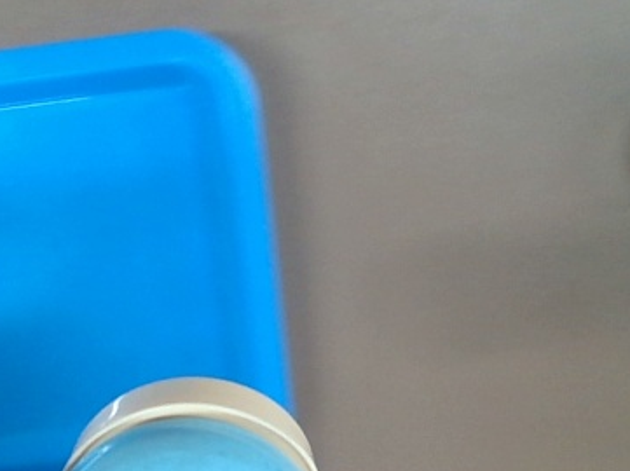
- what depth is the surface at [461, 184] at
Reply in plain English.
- The estimated depth of the surface at [461, 184] from the camera is 0.347 m.
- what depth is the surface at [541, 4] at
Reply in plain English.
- The estimated depth of the surface at [541, 4] from the camera is 0.332 m.
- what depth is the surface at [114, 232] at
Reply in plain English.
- The estimated depth of the surface at [114, 232] from the camera is 0.325 m.
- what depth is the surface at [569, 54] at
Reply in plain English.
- The estimated depth of the surface at [569, 54] from the camera is 0.339 m.
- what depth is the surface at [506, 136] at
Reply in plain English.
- The estimated depth of the surface at [506, 136] from the camera is 0.344 m.
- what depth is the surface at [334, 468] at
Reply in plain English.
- The estimated depth of the surface at [334, 468] from the camera is 0.374 m.
